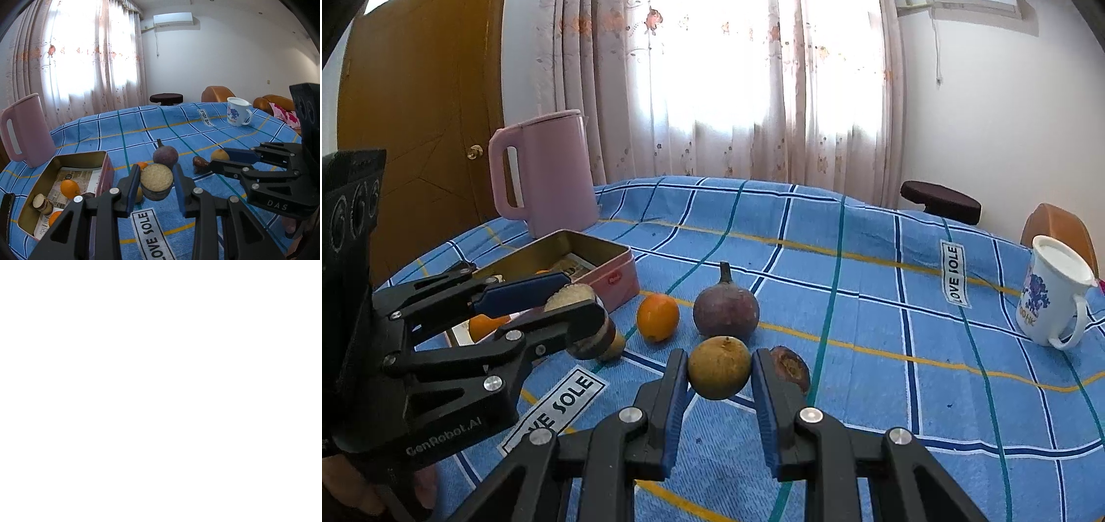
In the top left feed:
| depth to the open pink tin located at [80, 157] | 0.23 m |
| Distance (the spot at pixel [156, 67], the spot at pixel [220, 94]) | 1.62 m |
| range to the spot at pixel [77, 110] | 1.02 m |
| which nearer the spot at pixel [220, 94] or the spot at pixel [156, 67] | the spot at pixel [220, 94] |
